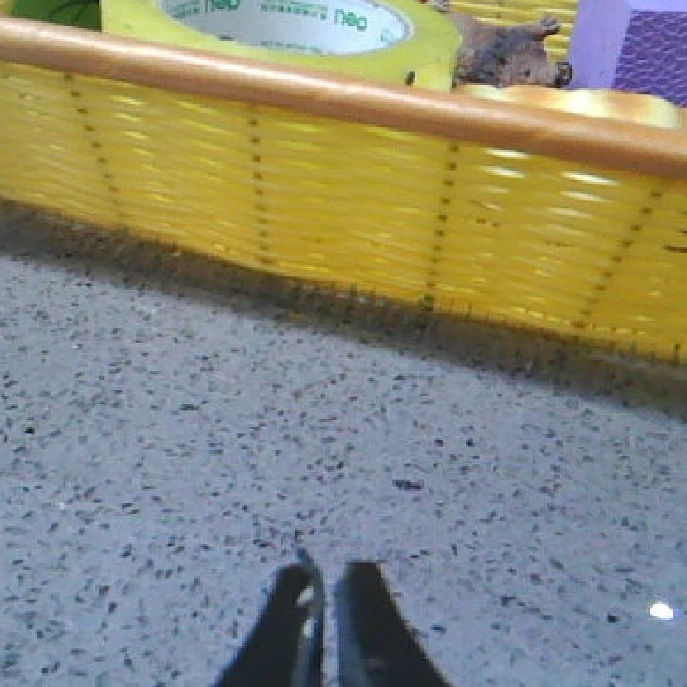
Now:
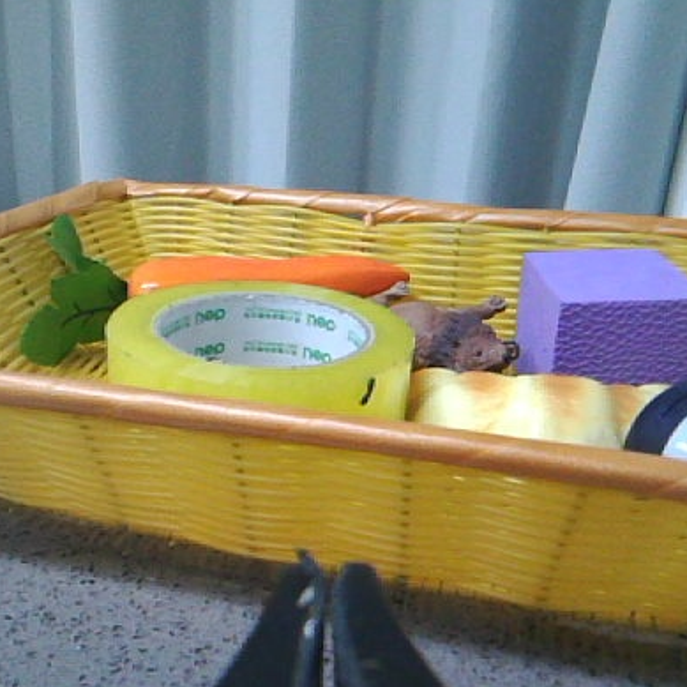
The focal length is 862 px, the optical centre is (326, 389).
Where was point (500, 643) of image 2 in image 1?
[528, 372]
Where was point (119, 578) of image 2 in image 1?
[118, 284]
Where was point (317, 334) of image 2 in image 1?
[345, 35]
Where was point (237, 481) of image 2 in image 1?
[252, 172]
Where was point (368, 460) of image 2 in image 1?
[407, 144]
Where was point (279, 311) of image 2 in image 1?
[303, 5]
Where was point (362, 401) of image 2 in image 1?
hidden
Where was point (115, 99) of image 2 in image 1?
out of view
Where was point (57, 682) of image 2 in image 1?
[52, 377]
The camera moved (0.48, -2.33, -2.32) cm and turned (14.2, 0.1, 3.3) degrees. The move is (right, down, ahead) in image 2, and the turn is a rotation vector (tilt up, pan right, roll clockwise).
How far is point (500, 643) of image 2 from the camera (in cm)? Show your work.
Same point in image 1: (528, 372)
Lens distortion: small
Corrected for the turn = (528, 372) rotated by (-14.2, -0.1, -3.3) degrees = (536, 577)
Disparity in y = 577 - 643 = -66 px
Pixels from centre = 577 - 389 = 188 px
Depth = (focal length × move down - pixels from centre × move ahead) / disparity = (862 × (-2.33) - 188 × (-2.32)) / (-66) = (-2008.46 - (-436.16)) / (-66) = -1572.3 / (-66) = 23.8 cm
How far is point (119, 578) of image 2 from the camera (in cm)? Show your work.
Same point in image 1: (118, 284)
Lens distortion: small
Corrected for the turn = (118, 284) rotated by (-14.2, -0.1, -3.3) degrees = (116, 511)
Disparity in y = 511 - 578 = -67 px
Pixels from centre = 511 - 389 = 122 px
Depth = (focal length × move down - pixels from centre × move ahead) / disparity = (862 × (-2.33) - 122 × (-2.32)) / (-67) = (-2008.46 - (-283.04)) / (-67) = -1725.42 / (-67) = 25.8 cm
